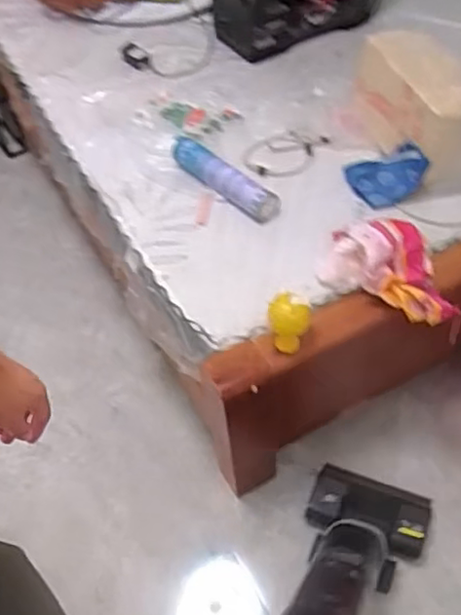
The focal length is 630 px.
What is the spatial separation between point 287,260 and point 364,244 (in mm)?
210

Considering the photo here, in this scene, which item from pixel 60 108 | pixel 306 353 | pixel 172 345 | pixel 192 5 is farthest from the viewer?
pixel 192 5

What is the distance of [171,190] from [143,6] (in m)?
0.836

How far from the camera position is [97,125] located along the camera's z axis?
172.4cm

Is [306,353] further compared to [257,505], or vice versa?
[257,505]

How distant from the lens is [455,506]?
143.7 centimetres

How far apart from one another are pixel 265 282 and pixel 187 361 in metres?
0.249

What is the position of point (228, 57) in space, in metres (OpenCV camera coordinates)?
(-0.002, -0.700, 1.867)

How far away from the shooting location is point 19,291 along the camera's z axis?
2112 mm

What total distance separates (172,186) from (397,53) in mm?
596

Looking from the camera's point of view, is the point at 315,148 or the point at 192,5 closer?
the point at 315,148

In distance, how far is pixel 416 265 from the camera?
1245 mm

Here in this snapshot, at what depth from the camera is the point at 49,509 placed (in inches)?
61.37

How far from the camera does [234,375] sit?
1.158 m

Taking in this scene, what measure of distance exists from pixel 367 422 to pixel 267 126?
79.3cm

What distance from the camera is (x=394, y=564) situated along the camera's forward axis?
1334 mm

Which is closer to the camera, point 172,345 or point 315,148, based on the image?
point 172,345

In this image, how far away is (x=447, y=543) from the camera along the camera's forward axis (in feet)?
4.550

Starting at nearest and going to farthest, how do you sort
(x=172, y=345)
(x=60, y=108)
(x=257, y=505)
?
(x=172, y=345) → (x=257, y=505) → (x=60, y=108)

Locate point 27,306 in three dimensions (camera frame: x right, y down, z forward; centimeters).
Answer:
(-64.5, 0.4, 204.3)

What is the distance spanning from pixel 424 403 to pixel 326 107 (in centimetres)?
79.8

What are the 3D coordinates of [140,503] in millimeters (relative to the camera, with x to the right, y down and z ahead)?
(-227, 498, 1551)

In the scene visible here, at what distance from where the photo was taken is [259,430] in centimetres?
147.7
